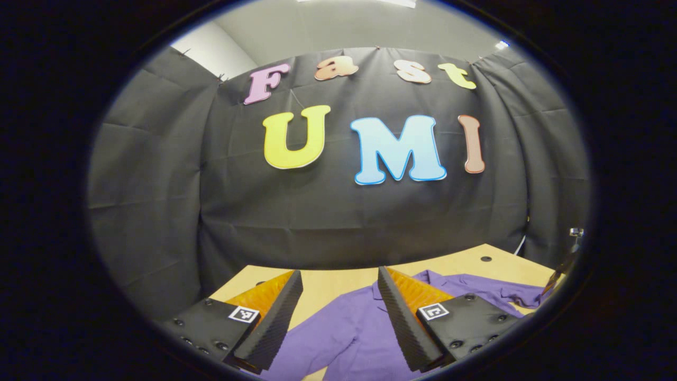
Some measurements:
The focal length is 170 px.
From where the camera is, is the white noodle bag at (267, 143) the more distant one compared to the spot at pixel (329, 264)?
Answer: no white noodle bag visible
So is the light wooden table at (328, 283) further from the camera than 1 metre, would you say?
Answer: no
